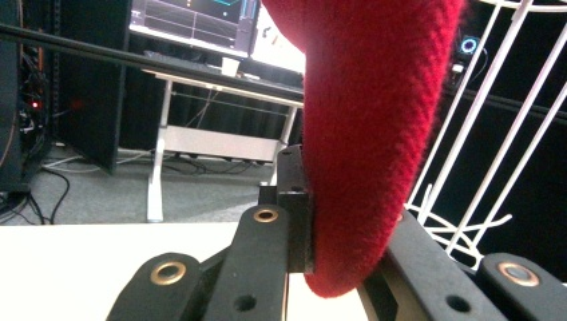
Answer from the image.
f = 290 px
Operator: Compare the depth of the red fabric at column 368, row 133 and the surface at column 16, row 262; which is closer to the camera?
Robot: the red fabric at column 368, row 133
